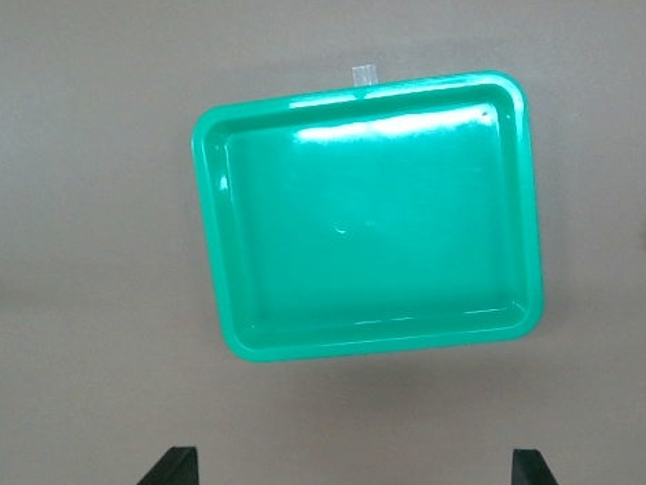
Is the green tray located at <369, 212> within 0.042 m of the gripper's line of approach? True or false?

False

